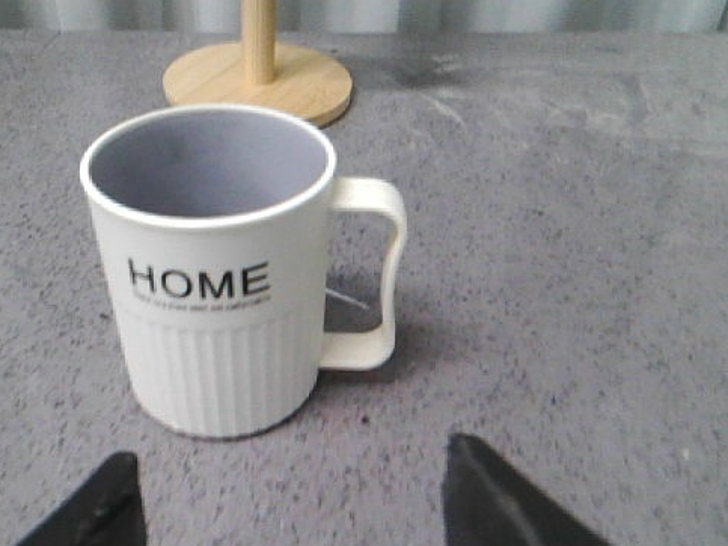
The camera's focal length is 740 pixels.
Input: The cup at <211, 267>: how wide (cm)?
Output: Approximately 10.2 centimetres
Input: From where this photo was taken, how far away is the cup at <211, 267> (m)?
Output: Approximately 0.223 metres
